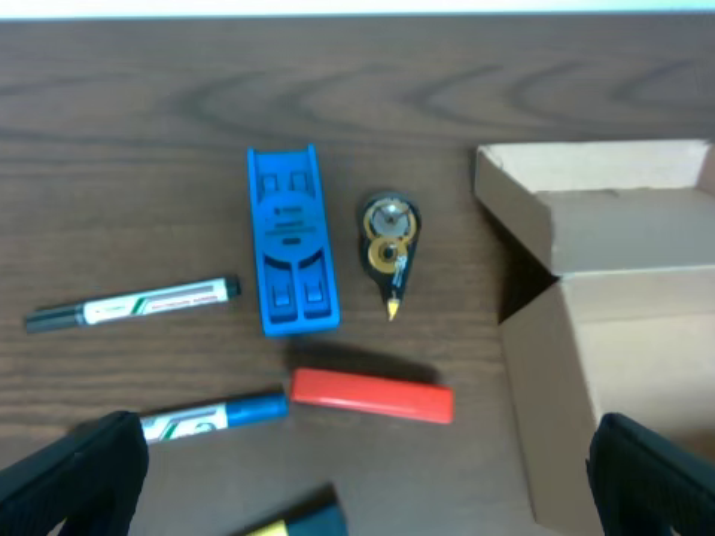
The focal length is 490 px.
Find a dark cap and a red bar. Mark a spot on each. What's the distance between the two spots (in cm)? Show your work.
Dark cap: pixel (55, 319), depth: about 31.5 cm
Red bar: pixel (371, 395), depth: about 29.5 cm
Gap across the image: about 21.2 cm
Depth gap = 31.5 - 29.5 = 2.0 cm
Distance = sqrt(gap across the image^2 + depth gap^2) = sqrt(21.2^2 + 2.0^2) = 21.3 cm
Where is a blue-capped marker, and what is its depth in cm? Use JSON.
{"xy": [215, 420], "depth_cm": 30.4}
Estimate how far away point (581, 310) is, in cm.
33.1
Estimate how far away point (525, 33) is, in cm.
46.9
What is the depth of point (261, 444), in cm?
31.2
